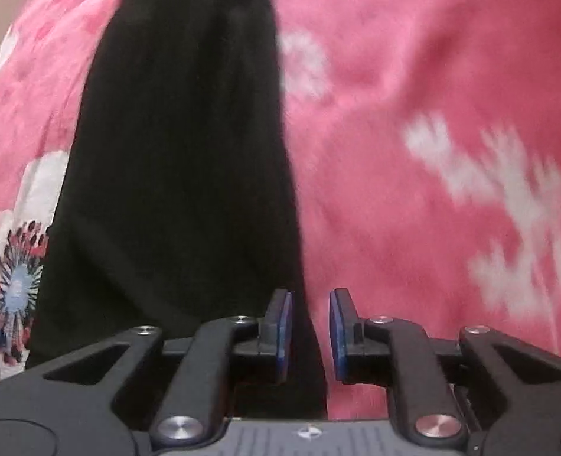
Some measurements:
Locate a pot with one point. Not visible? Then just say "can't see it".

can't see it

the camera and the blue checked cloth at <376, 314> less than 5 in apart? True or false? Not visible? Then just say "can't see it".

can't see it

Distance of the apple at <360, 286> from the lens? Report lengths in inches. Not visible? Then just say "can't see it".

can't see it

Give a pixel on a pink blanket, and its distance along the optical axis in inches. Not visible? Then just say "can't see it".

<432, 37>, 10.4 in

